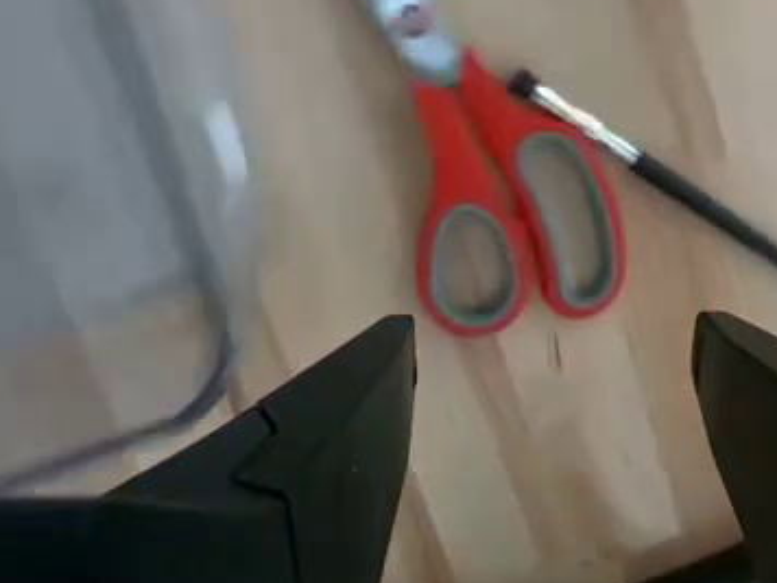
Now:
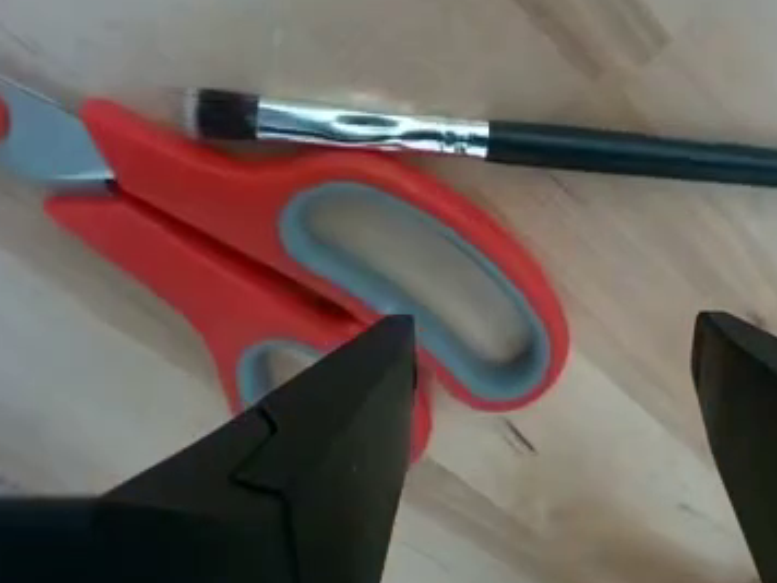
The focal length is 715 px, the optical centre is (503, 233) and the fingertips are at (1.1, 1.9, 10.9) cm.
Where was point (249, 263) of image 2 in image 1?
[489, 159]
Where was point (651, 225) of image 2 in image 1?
[683, 246]
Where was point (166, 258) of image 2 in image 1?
[456, 134]
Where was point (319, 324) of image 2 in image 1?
[506, 208]
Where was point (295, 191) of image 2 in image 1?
[536, 131]
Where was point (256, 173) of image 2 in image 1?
[525, 113]
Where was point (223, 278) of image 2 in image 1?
[474, 158]
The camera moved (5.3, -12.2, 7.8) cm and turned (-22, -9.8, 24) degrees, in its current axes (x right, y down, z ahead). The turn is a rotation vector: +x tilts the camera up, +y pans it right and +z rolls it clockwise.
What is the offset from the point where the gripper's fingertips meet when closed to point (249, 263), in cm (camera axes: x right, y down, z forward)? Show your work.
In image 1: (489, 159)
Lens distortion: small
Without the rotation = (489, 159) rotated by (22, 9.8, -24) degrees = (520, -152)
Shift in y = -152 - 263 = -415 px
Pixels from centre = -152 - 233 = -385 px
Depth = (focal length * move down - pixels from centre * move ahead) / shift = (715 * (-12.2) - (-385) * 7.8) / (-415) = (-8723 - (-3003)) / (-415) = -5720 / (-415) = 13.8 cm
Right of the camera = (x - centre x) * depth / focal length = (249 - 503) * 13.8 / 715 = -4.9 cm
Down from the camera = (y - centre y) * depth / focal length = (263 - 233) * 13.8 / 715 = 0.6 cm
Offset = (right, down, depth) - fingertips = (-4.9, 0.6, 13.8) - (1.1, 1.9, 10.9) = (-6.0, -1.3, 2.9) cm
Would the fingertips close on that exact spot? no
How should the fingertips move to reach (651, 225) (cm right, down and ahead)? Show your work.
In image 1: (683, 246)
Lens distortion: small
Without the rotation = (683, 246) rotated by (22, 9.8, -24) degrees = (767, -160)
Shift in y = -160 - 225 = -385 px
Pixels from centre = -160 - 233 = -393 px
Depth = (focal length * move down - pixels from centre * move ahead) / shift = (715 * (-12.2) - (-393) * 7.8) / (-385) = (-8723 - (-3065.4)) / (-385) = -5657.6 / (-385) = 14.7 cm
Right of the camera = (x - centre x) * depth / focal length = (651 - 503) * 14.7 / 715 = 3.0 cm
Down from the camera = (y - centre y) * depth / focal length = (225 - 233) * 14.7 / 715 = -0.2 cm
Offset = (right, down, depth) - fingertips = (3.0, -0.2, 14.7) - (1.1, 1.9, 10.9) = (1.9, -2.1, 3.8) cm
Would the fingertips close on that exact spot? no
